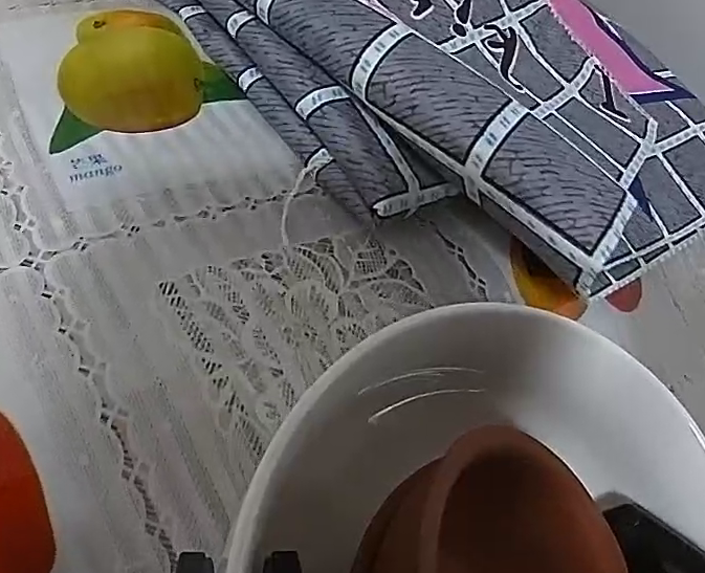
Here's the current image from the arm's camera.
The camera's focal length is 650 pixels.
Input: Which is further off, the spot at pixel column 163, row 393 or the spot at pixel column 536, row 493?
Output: spot at pixel column 163, row 393
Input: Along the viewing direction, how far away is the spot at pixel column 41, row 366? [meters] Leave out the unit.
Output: 0.142
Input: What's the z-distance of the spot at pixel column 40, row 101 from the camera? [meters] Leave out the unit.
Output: 0.190
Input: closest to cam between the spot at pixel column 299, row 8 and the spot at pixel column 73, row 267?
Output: spot at pixel column 73, row 267
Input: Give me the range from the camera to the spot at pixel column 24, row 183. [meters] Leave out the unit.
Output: 0.171
